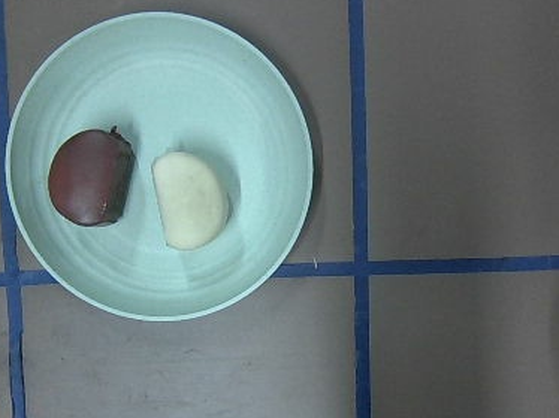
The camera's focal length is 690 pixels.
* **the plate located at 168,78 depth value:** 46.8cm
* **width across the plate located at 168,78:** 19.9cm
